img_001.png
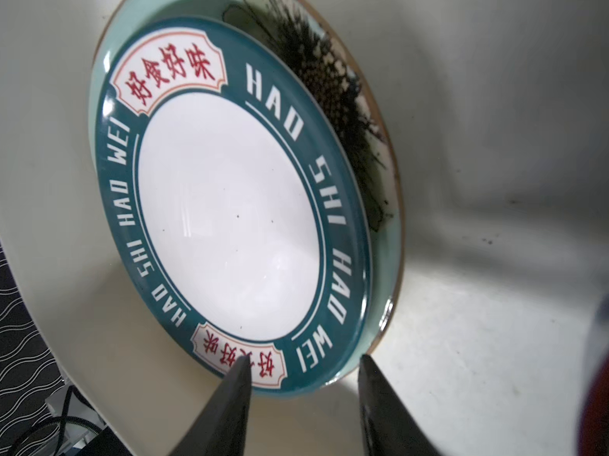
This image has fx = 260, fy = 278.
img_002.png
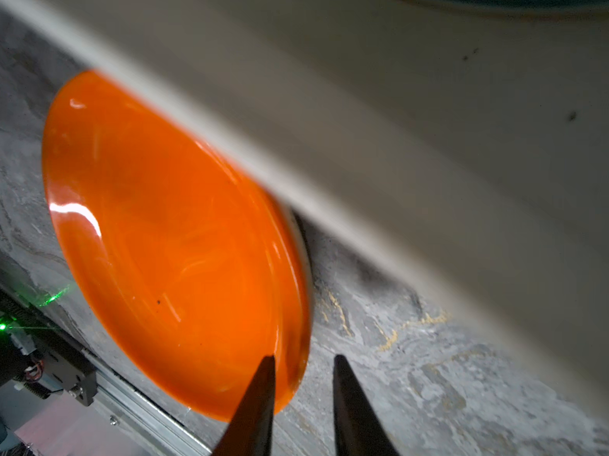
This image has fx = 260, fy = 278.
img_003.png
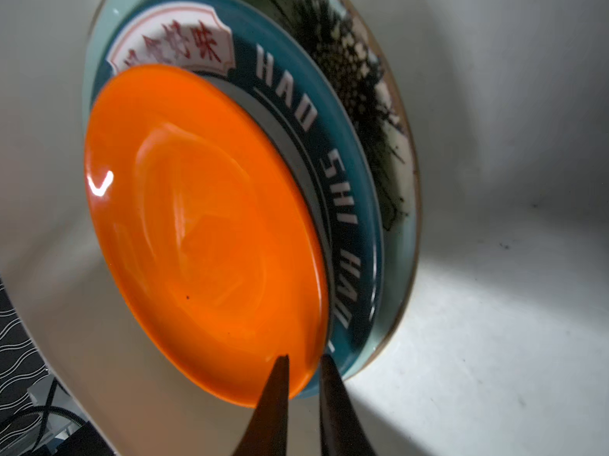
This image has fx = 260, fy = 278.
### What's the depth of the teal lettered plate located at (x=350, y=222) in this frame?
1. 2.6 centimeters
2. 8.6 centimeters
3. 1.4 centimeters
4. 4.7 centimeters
2

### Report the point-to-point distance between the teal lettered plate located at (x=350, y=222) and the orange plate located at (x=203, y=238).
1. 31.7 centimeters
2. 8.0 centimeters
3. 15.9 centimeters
2

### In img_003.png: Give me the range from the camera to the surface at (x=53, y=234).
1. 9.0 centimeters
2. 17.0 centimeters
2

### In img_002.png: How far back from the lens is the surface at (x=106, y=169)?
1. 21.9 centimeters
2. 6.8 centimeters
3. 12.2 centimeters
3

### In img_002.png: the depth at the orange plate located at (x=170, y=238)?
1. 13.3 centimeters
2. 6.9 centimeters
1

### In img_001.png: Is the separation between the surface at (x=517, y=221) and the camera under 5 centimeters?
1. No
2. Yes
1

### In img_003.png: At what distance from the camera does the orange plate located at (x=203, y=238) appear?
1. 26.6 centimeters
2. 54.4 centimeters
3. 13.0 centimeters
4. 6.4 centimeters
3

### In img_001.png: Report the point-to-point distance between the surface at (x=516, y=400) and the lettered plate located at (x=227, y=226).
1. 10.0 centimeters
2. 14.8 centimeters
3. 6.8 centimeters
2

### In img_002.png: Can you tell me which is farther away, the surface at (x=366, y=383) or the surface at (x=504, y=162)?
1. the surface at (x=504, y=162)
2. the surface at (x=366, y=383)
2

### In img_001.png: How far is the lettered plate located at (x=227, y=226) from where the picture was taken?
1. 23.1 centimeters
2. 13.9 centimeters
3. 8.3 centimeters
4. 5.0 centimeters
2

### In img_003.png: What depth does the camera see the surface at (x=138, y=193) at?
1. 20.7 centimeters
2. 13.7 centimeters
2

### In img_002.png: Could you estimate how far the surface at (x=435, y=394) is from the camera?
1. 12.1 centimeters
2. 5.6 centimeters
1

